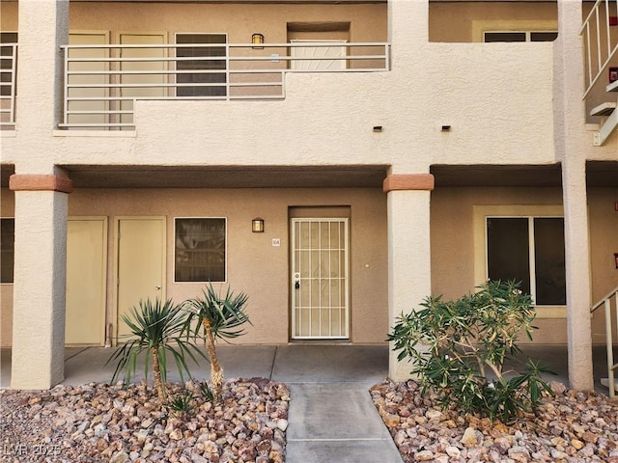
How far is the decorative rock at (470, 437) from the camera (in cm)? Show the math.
Opposite edges: (469, 427), (469, 445)
Actual size ≈ 18.4 cm
Size in the image = 445 − 427 = 18 px
Focal length ≈ 410 px
Distance from the camera = focal length × actual size ÷ size in the image = 410 × 18.4 ÷ 18 = 419.1 cm
